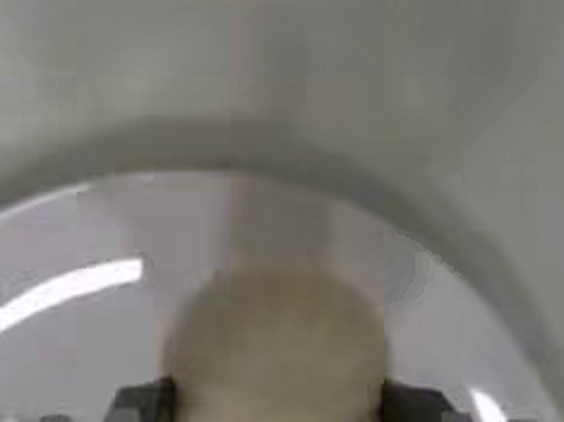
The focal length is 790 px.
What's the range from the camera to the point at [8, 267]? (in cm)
About 29.6 centimeters

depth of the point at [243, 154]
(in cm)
About 33.1 centimeters

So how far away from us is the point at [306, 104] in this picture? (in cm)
About 33.7 centimeters

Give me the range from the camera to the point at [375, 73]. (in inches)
About 13.5 inches

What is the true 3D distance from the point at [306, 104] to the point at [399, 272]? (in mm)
About 81 millimeters

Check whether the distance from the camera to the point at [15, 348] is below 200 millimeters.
No

